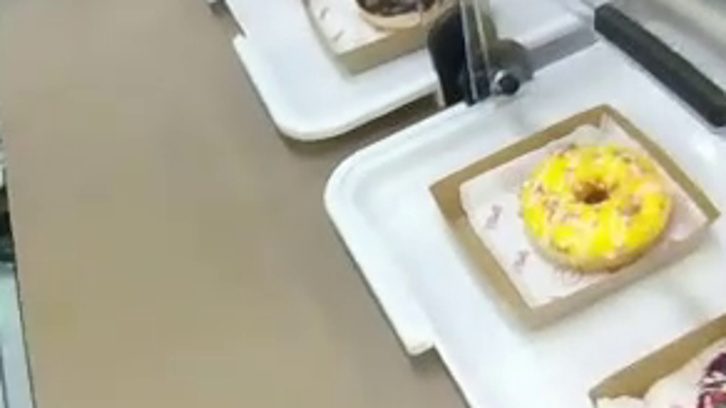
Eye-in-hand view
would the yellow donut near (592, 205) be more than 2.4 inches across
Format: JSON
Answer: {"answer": true}
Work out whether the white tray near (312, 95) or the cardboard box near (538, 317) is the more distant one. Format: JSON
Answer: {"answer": "white tray"}
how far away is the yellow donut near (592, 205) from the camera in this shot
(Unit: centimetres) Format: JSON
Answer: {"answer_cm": 56.5}
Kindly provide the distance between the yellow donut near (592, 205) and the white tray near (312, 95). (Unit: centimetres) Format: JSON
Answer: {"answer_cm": 26.8}
